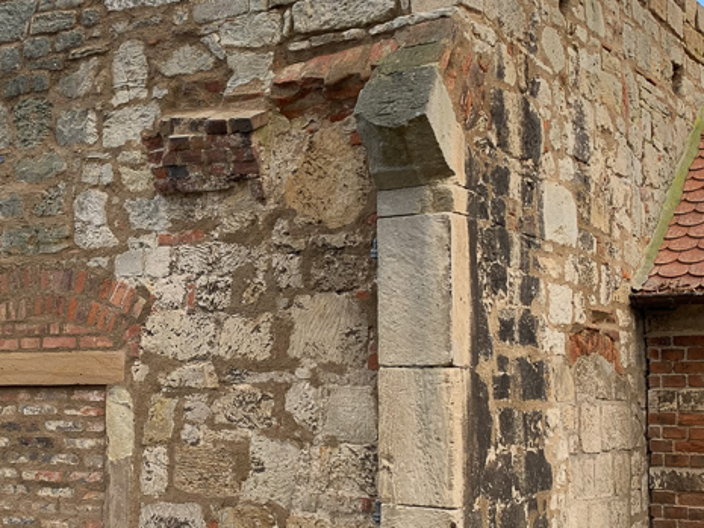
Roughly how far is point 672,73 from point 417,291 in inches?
149

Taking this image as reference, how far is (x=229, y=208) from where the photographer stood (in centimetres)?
480

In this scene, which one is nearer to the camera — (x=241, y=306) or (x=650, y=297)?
(x=241, y=306)

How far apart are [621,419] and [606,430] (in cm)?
25

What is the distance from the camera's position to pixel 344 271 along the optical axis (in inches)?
177

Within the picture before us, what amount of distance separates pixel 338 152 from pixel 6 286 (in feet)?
6.46

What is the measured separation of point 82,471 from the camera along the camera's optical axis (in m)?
5.01

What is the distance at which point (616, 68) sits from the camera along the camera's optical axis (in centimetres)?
621

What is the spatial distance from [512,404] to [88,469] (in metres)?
2.02

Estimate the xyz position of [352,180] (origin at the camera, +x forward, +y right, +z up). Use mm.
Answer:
(4537, -7, 351)

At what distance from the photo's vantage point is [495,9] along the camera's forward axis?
4713mm

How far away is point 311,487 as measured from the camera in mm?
4441

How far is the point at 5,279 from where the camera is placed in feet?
17.5

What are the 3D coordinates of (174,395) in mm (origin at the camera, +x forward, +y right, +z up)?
(4798, -813, -605)

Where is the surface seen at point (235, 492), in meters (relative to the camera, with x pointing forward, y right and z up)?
(4.60, -0.51, -1.00)

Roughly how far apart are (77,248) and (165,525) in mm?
1432

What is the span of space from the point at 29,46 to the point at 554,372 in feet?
10.2

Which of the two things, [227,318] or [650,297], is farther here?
[650,297]

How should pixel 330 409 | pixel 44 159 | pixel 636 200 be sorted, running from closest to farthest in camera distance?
pixel 330 409, pixel 44 159, pixel 636 200

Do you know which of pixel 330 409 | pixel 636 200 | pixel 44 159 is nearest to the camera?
pixel 330 409

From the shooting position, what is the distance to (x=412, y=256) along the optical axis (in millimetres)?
4208

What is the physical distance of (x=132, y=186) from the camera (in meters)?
5.04

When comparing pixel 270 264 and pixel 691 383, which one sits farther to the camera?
pixel 691 383
